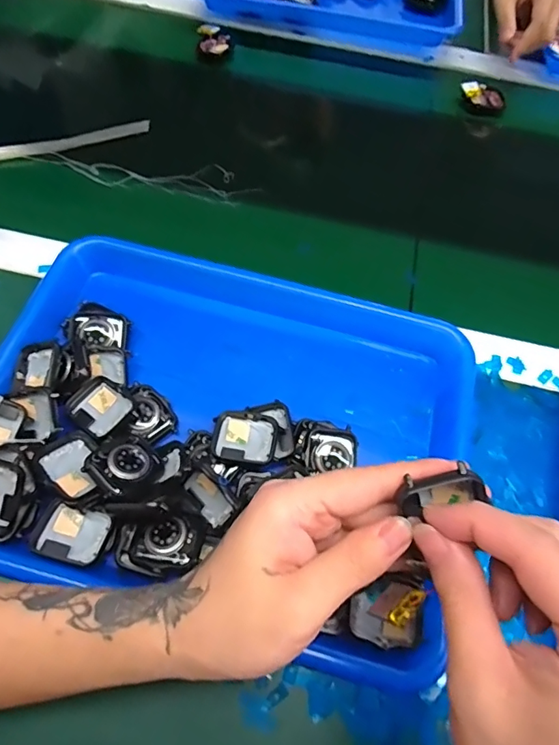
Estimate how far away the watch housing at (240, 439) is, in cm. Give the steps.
Edge pixels: (211, 439), (276, 439)
Real size: about 4.5 cm
Size in the image = 276 - 211 = 65 px
Focal length: about 480 px
Depth = focal length * real size / size in the image = 480 * 4.5 / 65 = 33.2 cm
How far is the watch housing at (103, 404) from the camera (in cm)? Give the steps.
Edge pixels: (79, 428), (122, 388)
Real size: about 4.0 cm
Size in the image = sqrt((122 - 79)^2 + (428 - 388)^2) = 59 px
Depth = focal length * real size / size in the image = 480 * 4.0 / 59 = 32.5 cm
